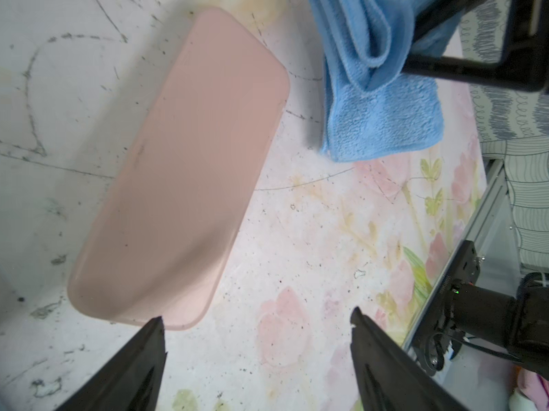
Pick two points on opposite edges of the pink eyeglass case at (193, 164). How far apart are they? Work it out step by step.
Real span ≈ 16.3 cm
Opposite edges: (125, 323), (250, 33)
Apparent span = √((250 − 125)² + (323 − 33)²) = 316 px
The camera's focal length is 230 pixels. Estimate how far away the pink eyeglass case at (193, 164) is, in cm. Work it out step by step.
Depth = focal length × real span / apparent span = 230 × 16.3 / 316 = 11.9 cm
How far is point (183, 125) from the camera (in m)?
0.119
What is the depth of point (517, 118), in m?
0.412
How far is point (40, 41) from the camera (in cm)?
11.1
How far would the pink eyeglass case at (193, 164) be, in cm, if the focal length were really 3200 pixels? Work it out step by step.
Depth = focal length × real span / apparent span = 3200 × 16.3 / 316 = 165.1 cm
